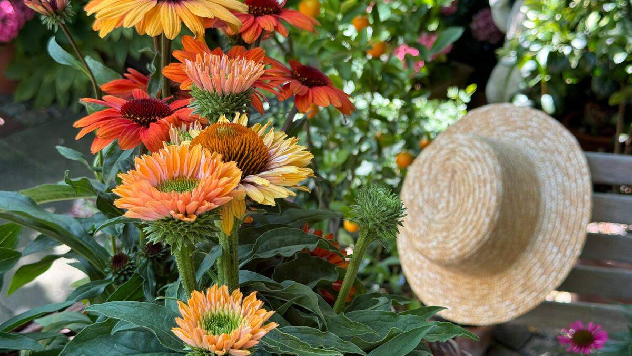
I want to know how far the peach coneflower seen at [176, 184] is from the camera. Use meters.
0.536 meters

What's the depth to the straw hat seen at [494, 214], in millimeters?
1283 millimeters

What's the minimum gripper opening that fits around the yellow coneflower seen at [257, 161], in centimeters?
7.8 centimeters

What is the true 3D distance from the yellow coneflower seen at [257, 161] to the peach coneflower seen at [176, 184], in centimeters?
6.6 centimeters

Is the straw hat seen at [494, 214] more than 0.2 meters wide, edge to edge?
Yes

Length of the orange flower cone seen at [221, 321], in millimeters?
60 millimeters

